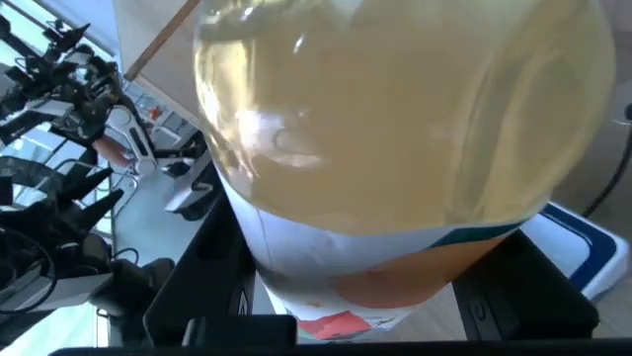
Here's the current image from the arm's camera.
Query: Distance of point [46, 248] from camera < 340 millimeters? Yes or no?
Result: no
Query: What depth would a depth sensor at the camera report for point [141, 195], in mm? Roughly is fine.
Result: about 2724 millimeters
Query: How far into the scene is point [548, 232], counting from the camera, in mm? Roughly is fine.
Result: about 274 millimeters
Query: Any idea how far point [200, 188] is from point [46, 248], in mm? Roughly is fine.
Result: about 1479 millimeters
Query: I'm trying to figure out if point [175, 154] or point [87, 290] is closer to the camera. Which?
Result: point [87, 290]
